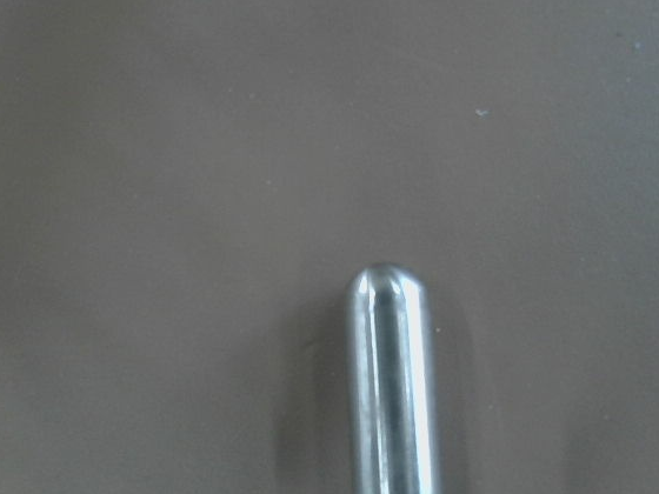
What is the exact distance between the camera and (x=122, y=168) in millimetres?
174

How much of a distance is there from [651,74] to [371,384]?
12.5 cm

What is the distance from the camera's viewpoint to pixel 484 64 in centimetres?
16.6

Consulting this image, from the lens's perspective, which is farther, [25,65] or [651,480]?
[25,65]

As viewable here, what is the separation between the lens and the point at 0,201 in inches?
6.96

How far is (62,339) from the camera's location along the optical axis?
0.173m

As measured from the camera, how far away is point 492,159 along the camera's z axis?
16.5 cm

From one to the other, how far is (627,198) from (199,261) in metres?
0.131

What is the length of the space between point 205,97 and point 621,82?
0.419 ft

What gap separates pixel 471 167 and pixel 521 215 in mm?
21

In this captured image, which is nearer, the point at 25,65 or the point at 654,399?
the point at 654,399

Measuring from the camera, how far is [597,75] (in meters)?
0.164

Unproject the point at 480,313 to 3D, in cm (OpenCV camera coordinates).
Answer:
(4.5, 2.0, 16.3)

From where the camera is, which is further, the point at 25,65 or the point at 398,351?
the point at 25,65

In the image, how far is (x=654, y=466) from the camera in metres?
0.157

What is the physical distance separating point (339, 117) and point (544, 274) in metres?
0.078

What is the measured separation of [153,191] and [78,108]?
0.037 meters

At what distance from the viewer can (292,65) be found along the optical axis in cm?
17.1

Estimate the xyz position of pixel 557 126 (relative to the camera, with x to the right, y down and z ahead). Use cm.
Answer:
(6.9, -3.7, 16.4)

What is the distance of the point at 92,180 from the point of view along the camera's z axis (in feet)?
0.573

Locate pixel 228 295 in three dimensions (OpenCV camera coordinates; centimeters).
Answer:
(-3.1, 1.5, 16.9)
